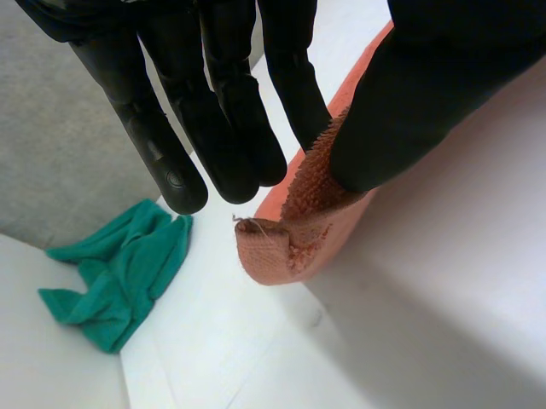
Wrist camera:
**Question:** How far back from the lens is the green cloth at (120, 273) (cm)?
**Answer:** About 53.9 centimetres.

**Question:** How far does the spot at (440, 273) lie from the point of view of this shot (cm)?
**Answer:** About 25.9 centimetres.

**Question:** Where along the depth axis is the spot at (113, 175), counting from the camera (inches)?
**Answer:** About 28.3 inches.

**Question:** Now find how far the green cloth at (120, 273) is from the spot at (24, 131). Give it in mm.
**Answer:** About 340 millimetres.

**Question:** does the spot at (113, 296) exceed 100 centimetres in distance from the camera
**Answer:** No.

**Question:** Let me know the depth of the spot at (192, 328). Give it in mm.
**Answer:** About 429 millimetres.

